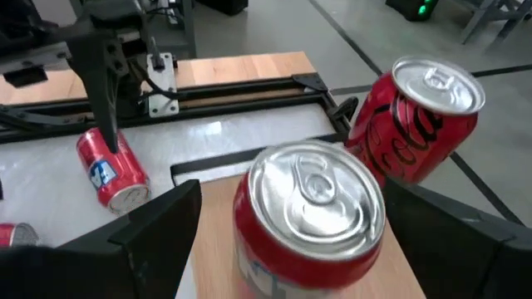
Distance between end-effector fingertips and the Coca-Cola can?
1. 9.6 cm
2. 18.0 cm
1
